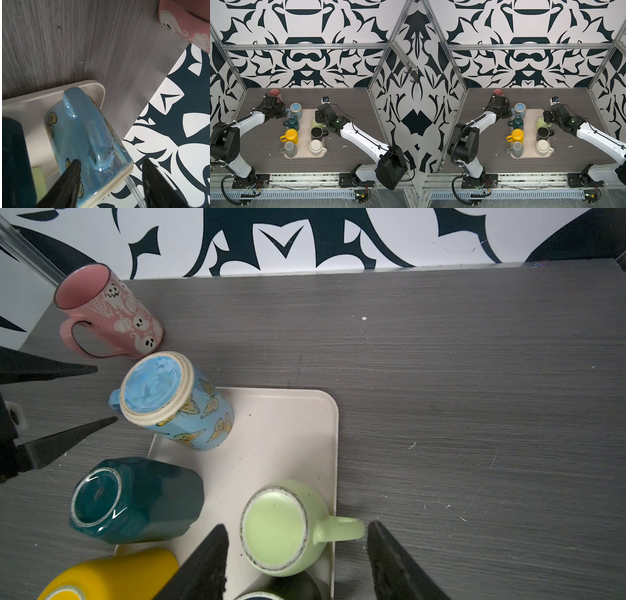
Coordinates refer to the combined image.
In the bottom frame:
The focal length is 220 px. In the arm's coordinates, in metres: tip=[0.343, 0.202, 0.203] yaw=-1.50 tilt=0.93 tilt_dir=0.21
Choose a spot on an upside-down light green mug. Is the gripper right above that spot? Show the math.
Upside-down light green mug: pixel (277, 526)
Where the gripper would land: (318, 526)
Offset right in the picture ~ -0.032 m
Offset up in the picture ~ 0.000 m
Picture right, in the arm's axes = (cos(yaw), sin(yaw)) = (cos(-1.50), sin(-1.50)) = (0.071, -0.997)
Picture up, in the arm's axes = (-sin(yaw), cos(yaw)) = (0.997, 0.071)
Move = offset right * picture right + offset up * picture up = -0.032 * (0.071, -0.997) + 0.000 * (0.997, 0.071) = (-0.002, 0.032) m
New position = tip + move = (0.343, 0.202) + (-0.002, 0.032) = (0.341, 0.234) m
Length of the move = sqrt((-0.002)**2 + 0.032**2) = 0.032 m
Lined up (within 0.02 m)? 0.032 >= 0.02, so no
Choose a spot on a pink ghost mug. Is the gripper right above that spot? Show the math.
Pink ghost mug: pixel (109, 310)
Where the gripper would land: (318, 526)
Offset right in the picture ~ -0.294 m
Offset up in the picture ~ 0.266 m
Picture right, in the arm's axes = (cos(yaw), sin(yaw)) = (cos(-1.50), sin(-1.50)) = (0.071, -0.997)
Picture up, in the arm's axes = (-sin(yaw), cos(yaw)) = (0.997, 0.071)
Move = offset right * picture right + offset up * picture up = -0.294 * (0.071, -0.997) + 0.266 * (0.997, 0.071) = (0.244, 0.312) m
New position = tip + move = (0.343, 0.202) + (0.244, 0.312) = (0.587, 0.514) m
Length of the move = sqrt(0.244**2 + 0.312**2) = 0.396 m
Lined up (within 0.02 m)? 0.396 >= 0.02, so no
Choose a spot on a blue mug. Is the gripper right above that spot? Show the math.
Blue mug: pixel (176, 401)
Where the gripper would land: (318, 526)
Offset right in the picture ~ -0.137 m
Offset up in the picture ~ 0.107 m
Picture right, in the arm's axes = (cos(yaw), sin(yaw)) = (cos(-1.50), sin(-1.50)) = (0.071, -0.997)
Picture up, in the arm's axes = (-sin(yaw), cos(yaw)) = (0.997, 0.071)
Move = offset right * picture right + offset up * picture up = -0.137 * (0.071, -0.997) + 0.107 * (0.997, 0.071) = (0.097, 0.144) m
New position = tip + move = (0.343, 0.202) + (0.097, 0.144) = (0.440, 0.346) m
Length of the move = sqrt(0.097**2 + 0.144**2) = 0.174 m
Lined up (within 0.02 m)? 0.174 >= 0.02, so no
